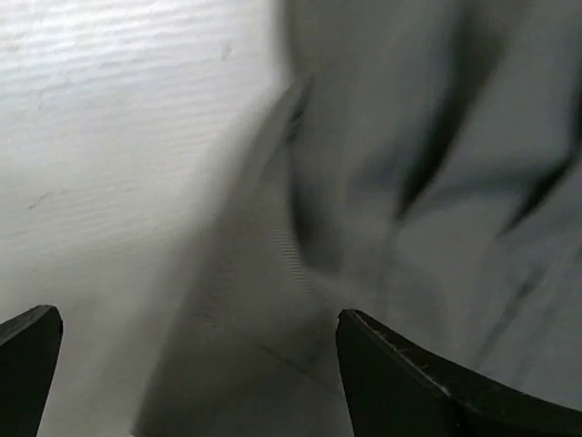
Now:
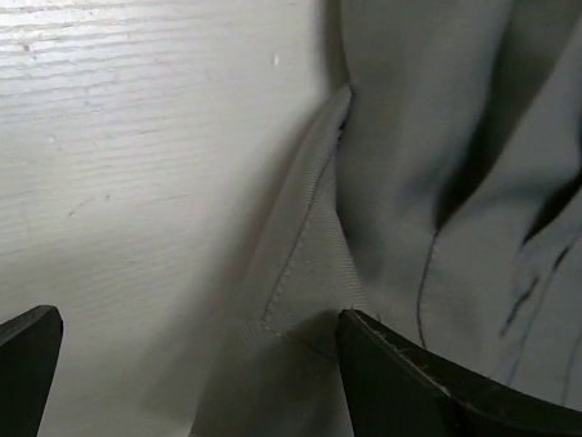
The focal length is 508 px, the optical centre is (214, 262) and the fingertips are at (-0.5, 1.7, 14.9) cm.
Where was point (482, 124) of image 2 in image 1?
[444, 111]
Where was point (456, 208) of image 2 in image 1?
[415, 198]
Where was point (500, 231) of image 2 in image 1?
[473, 221]
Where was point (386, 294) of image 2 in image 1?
[347, 288]
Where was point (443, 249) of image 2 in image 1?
[405, 240]
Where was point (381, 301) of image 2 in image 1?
[341, 295]
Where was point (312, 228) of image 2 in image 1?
[256, 222]
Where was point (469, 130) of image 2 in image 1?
[427, 118]
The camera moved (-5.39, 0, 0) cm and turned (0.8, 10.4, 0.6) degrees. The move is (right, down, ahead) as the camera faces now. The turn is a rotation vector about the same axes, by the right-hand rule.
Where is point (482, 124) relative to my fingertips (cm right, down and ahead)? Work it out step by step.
Match in image 1: (444, 111)
Lens distortion: small
With the camera's turn undone = (444, 111) rotated by (-0.8, -10.4, -0.6) degrees = (338, 126)
Disparity in x = 338 − 482 = -144 px
Pixels from centre = 338 − 214 = 124 px
Depth = (focal length × move right − pixels from centre × move ahead) / disparity = (508 × (-5.39) − 124 × 0) / (-144) = (-2738.12 − 0) / (-144) = -2738.12 / (-144) = 19.0 cm
Right of the camera ≈ 10.2 cm
Down from the camera ≈ -5.2 cm
From the fingertips = (right, down, depth) − fingertips = (10.2, -5.2, 19.0) − (-0.5, 1.7, 14.9) = (10.7, -6.9, 4.1) cm
Would closing now pinch that exact spot? no
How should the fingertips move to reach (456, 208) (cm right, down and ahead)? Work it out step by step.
Match in image 1: (415, 198)
Lens distortion: small
With the camera's turn undone = (415, 198) rotated by (-0.8, -10.4, -0.6) degrees = (314, 207)
Disparity in x = 314 − 456 = -142 px
Pixels from centre = 314 − 214 = 100 px
Depth = (focal length × move right − pixels from centre × move ahead) / disparity = (508 × (-5.39) − 100 × 0) / (-142) = (-2738.12 − 0) / (-142) = -2738.12 / (-142) = 19.3 cm
Right of the camera = (x − centre x) × depth / focal length = (456 − 214) × 19.3 / 508 = 9.2 cm
Down from the camera = (y − centre y) × depth / focal length = (208 − 262) × 19.3 / 508 = -2.1 cm
From the fingertips = (right, down, depth) − fingertips = (9.2, -2.1, 19.3) − (-0.5, 1.7, 14.9) = (9.7, -3.8, 4.4) cm
Would closing now pinch that exact spot? no
